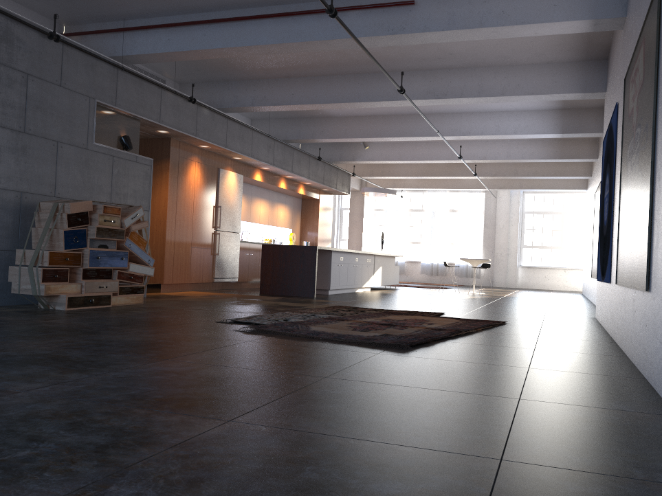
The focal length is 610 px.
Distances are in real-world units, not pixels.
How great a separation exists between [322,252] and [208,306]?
4.48 m

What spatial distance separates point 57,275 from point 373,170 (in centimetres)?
1363

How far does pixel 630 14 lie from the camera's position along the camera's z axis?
6.10 meters

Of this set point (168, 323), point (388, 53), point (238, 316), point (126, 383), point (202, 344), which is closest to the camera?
point (126, 383)

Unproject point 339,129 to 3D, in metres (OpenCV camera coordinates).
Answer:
(0.19, -2.68, 13.79)

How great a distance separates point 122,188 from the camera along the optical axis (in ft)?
29.3

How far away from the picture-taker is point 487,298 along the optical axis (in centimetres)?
1394

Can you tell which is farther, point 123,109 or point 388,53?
point 388,53

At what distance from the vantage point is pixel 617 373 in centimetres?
413

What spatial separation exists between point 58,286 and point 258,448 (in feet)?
18.1

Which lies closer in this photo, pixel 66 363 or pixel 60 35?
pixel 66 363

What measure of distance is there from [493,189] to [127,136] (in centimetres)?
1474

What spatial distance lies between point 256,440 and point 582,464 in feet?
3.90

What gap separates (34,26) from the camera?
7.29 metres

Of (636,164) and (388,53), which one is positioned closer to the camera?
(636,164)

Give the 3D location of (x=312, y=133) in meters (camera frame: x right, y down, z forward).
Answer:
(-0.42, -2.62, 14.02)

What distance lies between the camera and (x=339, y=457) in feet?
6.94

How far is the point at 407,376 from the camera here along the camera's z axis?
369 cm

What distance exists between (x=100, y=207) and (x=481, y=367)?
17.2 feet

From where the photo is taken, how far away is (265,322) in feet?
20.7

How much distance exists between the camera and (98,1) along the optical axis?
8184mm

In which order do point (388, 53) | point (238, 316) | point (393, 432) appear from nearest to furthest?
point (393, 432) < point (238, 316) < point (388, 53)

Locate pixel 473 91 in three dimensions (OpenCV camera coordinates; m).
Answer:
(2.32, -2.55, 9.88)
